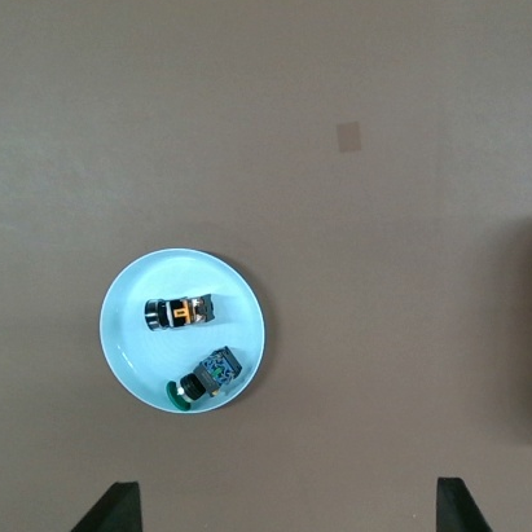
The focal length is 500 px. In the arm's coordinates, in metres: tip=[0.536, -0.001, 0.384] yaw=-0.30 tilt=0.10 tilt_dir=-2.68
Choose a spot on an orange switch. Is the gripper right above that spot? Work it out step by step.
Orange switch: pixel (181, 313)
Going straight down, the gripper lands at: (339, 300)
Gap right in the image ≈ -0.164 m
Gap up in the image ≈ -0.007 m
Image right, in the arm's axes = (cos(yaw), sin(yaw)) = (cos(-0.30), sin(-0.30)) = (0.955, -0.296)
Image up, in the arm's axes = (-sin(yaw), cos(yaw)) = (0.296, 0.955)
Move = gap right * image right + gap up * image up = -0.164 * (0.955, -0.296) + (-0.007) * (0.296, 0.955) = (-0.159, 0.042) m
New position = tip + move = (0.536, -0.001) + (-0.159, 0.042) = (0.377, 0.041) m
Length of the move = sqrt((-0.159)^2 + 0.042^2) = 0.164 m
Lined up (within 0.02 m)? 0.164 >= 0.02, so no
